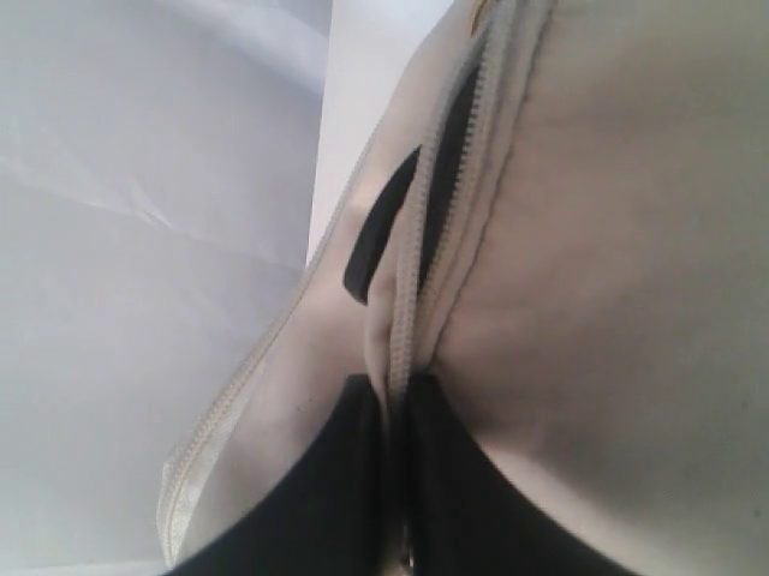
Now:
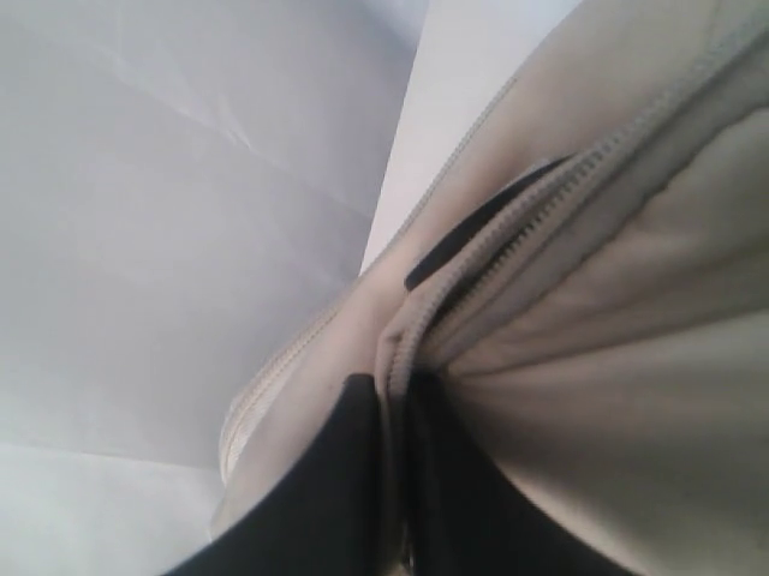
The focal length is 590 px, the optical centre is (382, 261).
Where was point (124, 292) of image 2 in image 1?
[57, 393]
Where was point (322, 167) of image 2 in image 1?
[245, 230]
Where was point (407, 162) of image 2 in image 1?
[327, 212]
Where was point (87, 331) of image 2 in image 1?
[24, 441]
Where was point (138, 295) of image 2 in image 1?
[73, 394]
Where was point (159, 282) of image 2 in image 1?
[93, 376]
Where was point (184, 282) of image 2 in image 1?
[119, 371]
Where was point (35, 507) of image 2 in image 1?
out of view
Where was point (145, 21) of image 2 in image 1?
[41, 123]
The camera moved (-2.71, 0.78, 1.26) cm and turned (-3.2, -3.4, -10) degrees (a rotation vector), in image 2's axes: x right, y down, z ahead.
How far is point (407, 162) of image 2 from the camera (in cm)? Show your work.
Match in image 1: (327, 212)
Lens distortion: small
With the camera's turn undone = (327, 212) rotated by (3.2, 3.4, 10) degrees = (374, 173)
Shift in x = 374 - 407 = -33 px
Pixels from centre = 374 - 382 = -8 px
Depth = (focal length * move right - pixels from centre * move ahead) / shift = (590 * (-2.71) - (-8) * 1.26) / (-33) = (-1598.9 - (-10.08)) / (-33) = -1588.82 / (-33) = 48.1 cm
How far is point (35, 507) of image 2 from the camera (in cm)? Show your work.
Match in image 1: out of view, so can't triangulate
Depth by eye: about 33.8 cm
